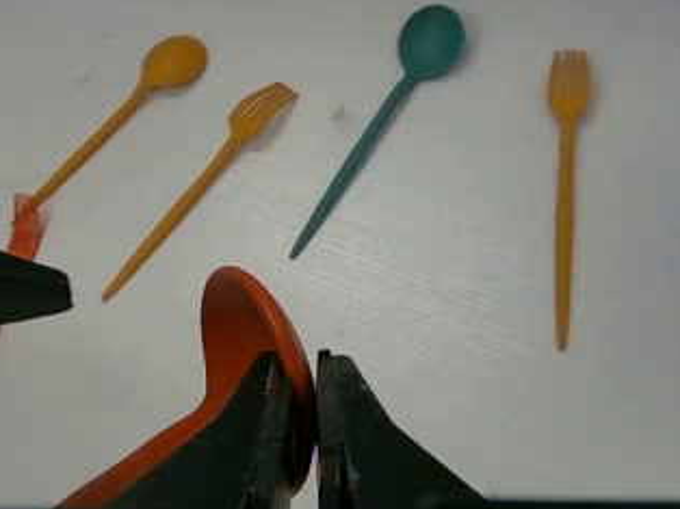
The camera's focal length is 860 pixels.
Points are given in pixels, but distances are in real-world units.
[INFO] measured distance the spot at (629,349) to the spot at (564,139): 12.1 cm
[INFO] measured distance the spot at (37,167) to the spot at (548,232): 33.6 cm
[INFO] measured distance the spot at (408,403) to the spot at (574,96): 19.3 cm
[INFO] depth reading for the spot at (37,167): 56.9 cm
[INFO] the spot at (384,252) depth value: 48.7 cm
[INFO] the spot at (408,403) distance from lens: 45.6 cm
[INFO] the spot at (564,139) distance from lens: 47.8 cm
